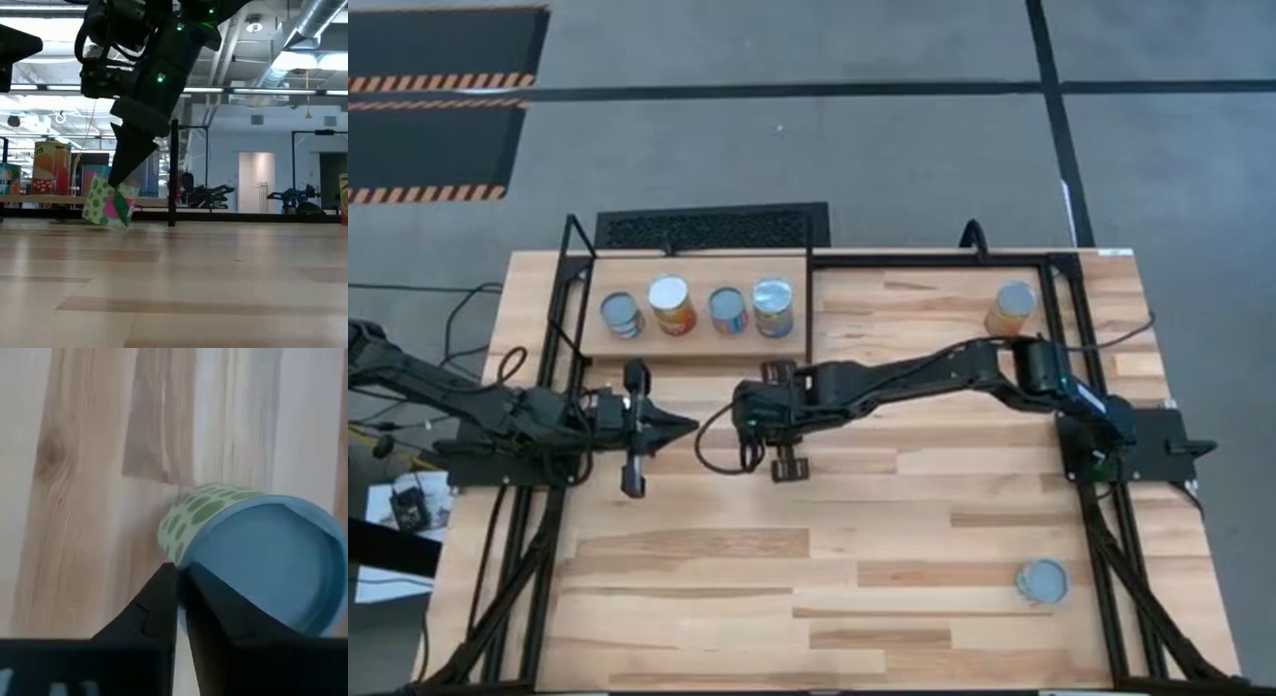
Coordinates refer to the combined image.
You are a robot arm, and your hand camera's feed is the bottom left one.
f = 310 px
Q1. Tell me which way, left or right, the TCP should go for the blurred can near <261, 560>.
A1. Right.

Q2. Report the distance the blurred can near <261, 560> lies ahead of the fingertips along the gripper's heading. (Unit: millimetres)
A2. ~13 millimetres.

